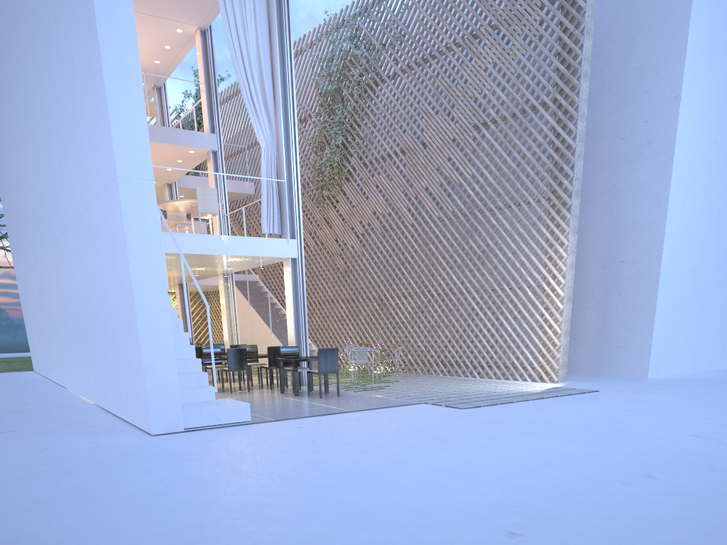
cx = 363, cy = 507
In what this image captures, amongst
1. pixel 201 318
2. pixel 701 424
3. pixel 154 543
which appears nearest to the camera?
pixel 154 543

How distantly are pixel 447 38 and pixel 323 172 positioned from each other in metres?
2.24

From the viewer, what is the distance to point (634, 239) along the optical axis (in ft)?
19.1

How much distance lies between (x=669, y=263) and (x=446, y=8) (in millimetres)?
3359

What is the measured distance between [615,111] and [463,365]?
2792 millimetres

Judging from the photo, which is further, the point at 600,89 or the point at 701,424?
the point at 600,89

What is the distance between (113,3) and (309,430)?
7.62 feet

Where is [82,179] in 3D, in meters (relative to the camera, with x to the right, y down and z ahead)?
(-1.83, -2.14, 3.80)

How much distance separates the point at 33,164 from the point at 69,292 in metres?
1.49

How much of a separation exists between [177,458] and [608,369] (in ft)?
16.7

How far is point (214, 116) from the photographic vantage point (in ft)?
21.9

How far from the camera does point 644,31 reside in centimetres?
538

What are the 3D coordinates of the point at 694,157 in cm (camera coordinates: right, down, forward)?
(314, -331, 553)

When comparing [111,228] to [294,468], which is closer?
[294,468]

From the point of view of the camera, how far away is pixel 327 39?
23.6ft

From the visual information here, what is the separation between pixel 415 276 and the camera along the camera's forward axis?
6824mm

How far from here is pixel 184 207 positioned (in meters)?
5.64

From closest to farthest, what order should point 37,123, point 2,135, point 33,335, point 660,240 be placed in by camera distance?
point 37,123 < point 660,240 < point 2,135 < point 33,335

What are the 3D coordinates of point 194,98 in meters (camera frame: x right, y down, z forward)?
(-2.86, -6.94, 9.91)

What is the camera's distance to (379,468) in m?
2.60

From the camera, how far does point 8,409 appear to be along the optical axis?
4.93 m

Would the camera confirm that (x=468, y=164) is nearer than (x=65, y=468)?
No

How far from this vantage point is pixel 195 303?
454 inches
